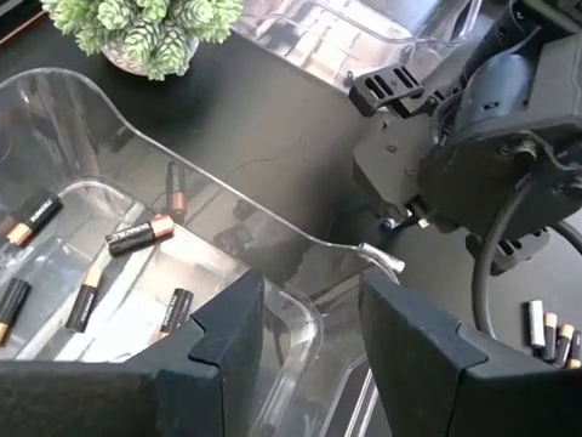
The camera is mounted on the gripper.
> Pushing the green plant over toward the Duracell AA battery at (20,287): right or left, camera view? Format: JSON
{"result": "left"}
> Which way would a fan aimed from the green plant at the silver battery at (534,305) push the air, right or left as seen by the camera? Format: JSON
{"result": "right"}
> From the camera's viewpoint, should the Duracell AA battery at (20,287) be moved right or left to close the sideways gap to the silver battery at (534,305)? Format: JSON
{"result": "right"}
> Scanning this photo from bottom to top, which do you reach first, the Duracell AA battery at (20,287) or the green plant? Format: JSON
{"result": "the Duracell AA battery"}
